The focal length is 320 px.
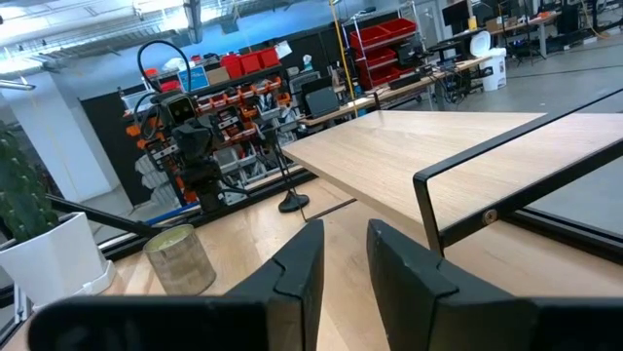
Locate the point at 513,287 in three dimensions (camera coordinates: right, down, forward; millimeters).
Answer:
(194, 106, 303)

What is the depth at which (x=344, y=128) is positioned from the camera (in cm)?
52.7

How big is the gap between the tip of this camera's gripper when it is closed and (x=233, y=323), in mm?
77

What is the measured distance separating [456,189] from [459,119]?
18.6 cm

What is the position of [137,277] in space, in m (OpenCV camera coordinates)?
(-0.333, 0.189, 0.591)

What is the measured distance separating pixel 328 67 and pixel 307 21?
0.835 m

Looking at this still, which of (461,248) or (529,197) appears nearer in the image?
(529,197)

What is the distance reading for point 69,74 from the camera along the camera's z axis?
430.9 centimetres

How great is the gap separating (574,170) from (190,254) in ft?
1.481

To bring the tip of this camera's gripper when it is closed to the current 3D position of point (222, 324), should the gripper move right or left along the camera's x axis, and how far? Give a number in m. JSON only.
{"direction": "left", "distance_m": 0.021}

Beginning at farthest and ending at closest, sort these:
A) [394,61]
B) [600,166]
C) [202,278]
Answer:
[394,61] > [202,278] > [600,166]

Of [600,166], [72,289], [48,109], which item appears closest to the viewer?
[600,166]

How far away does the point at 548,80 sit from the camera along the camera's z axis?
13.618 ft

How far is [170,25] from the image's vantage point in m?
4.426

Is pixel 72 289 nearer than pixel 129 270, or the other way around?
pixel 72 289

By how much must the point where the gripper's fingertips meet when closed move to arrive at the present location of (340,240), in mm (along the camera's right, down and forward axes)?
(31, 79, 380)

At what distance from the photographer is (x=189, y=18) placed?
4459 mm

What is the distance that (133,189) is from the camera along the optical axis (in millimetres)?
4409

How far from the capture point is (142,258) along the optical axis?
0.667m

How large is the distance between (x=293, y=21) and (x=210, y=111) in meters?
3.522

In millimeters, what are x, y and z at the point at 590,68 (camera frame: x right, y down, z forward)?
(3581, -1405, 4032)

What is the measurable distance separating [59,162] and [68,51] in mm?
1525

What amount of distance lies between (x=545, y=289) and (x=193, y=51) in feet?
17.656

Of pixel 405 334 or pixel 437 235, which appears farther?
pixel 437 235

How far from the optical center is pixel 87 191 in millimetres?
4554

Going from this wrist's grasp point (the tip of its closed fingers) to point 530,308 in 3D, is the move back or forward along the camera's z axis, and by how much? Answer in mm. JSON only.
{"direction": "back", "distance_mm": 74}

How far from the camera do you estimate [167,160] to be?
566 mm
